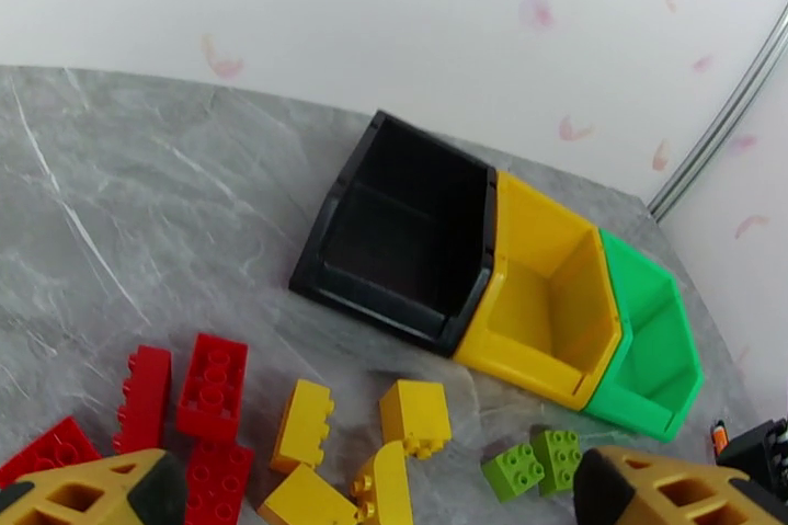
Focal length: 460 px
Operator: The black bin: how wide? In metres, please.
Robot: 0.119
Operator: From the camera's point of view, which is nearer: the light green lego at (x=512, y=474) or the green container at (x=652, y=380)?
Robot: light green lego
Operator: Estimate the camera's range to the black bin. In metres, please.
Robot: 0.395
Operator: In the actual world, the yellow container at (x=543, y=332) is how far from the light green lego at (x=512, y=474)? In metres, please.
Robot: 0.160
